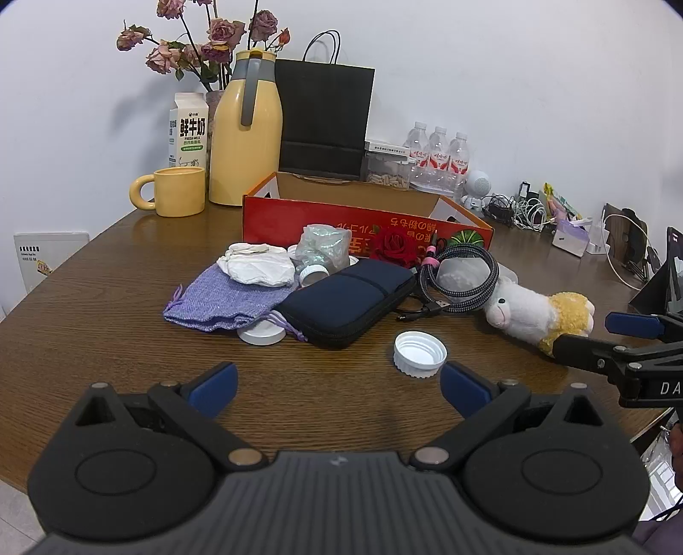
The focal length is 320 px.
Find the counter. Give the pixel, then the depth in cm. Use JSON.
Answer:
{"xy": [106, 299], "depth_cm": 25.4}

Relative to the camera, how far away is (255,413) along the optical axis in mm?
178

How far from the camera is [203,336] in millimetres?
234

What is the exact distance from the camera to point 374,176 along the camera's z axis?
71.5cm

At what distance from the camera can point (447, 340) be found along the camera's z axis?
0.275 metres

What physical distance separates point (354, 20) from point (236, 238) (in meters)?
0.684

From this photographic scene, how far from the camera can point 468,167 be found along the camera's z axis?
854 millimetres

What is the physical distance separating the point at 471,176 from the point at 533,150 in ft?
0.962

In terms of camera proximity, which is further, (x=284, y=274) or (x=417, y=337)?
(x=284, y=274)

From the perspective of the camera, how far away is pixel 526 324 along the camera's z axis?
10.33 inches

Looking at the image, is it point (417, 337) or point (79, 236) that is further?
point (79, 236)

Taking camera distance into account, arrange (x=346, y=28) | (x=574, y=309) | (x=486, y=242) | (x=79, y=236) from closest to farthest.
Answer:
(x=574, y=309)
(x=486, y=242)
(x=346, y=28)
(x=79, y=236)

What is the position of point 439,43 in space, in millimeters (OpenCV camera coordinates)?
(278, -676, 666)

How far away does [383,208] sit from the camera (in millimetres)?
601

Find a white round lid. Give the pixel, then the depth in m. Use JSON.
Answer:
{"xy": [261, 333], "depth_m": 0.236}

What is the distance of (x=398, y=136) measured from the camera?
79.2cm

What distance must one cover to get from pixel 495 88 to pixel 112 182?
1167mm

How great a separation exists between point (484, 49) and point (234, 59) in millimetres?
702

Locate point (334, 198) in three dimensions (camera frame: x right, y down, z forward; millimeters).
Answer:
(-9, -166, 590)
